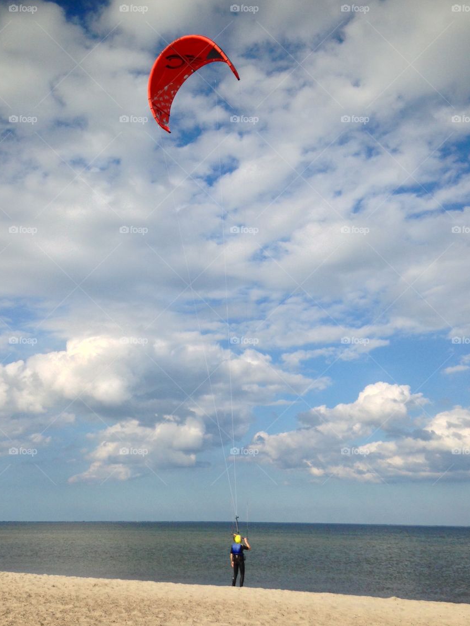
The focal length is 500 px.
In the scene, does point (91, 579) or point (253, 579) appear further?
point (253, 579)

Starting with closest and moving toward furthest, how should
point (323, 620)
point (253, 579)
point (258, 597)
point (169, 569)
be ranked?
point (323, 620)
point (258, 597)
point (253, 579)
point (169, 569)

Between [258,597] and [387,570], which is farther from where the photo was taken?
[387,570]

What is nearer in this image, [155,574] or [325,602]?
[325,602]

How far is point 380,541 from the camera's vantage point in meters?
69.2

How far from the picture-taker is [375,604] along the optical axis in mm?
13703

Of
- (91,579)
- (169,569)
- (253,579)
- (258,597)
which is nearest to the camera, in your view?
(258,597)

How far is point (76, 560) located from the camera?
30.5m

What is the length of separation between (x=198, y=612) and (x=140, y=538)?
199 feet

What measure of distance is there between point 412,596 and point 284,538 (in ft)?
182

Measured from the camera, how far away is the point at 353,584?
2164 centimetres

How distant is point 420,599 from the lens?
62.4 feet

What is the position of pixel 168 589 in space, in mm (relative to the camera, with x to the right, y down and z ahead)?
(-1961, 8152, 14751)

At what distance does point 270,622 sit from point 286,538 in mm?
65924

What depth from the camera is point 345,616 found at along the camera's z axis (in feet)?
38.4

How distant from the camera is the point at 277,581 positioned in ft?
69.6

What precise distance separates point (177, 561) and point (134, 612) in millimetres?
21756

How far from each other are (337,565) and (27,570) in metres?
17.3

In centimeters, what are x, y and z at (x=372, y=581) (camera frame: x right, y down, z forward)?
(631, 1233, 2302)

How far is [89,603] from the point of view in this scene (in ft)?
38.7

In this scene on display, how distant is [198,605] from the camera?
12.2 m

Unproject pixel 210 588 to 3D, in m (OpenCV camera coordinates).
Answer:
(-0.74, 8.32, 15.12)

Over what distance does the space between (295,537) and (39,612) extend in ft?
230
